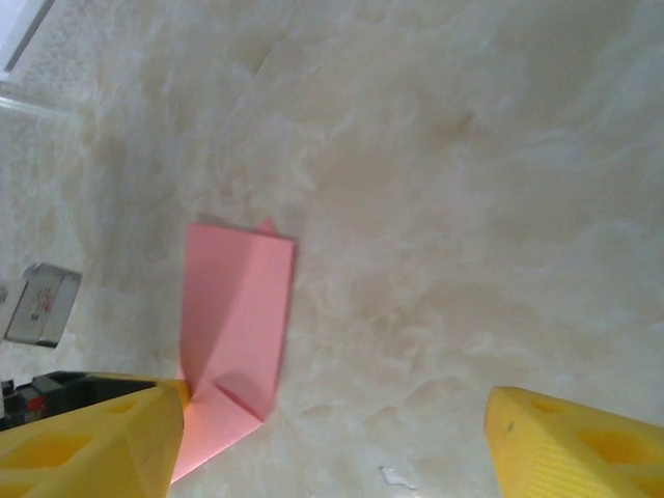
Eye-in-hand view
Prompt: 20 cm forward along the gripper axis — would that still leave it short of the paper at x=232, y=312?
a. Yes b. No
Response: b.

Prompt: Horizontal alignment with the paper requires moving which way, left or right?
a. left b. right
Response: a.

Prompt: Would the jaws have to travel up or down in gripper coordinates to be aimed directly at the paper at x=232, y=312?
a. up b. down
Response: b.

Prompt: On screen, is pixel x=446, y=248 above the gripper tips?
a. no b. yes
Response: b.

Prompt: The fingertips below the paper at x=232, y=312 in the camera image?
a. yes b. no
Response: a.

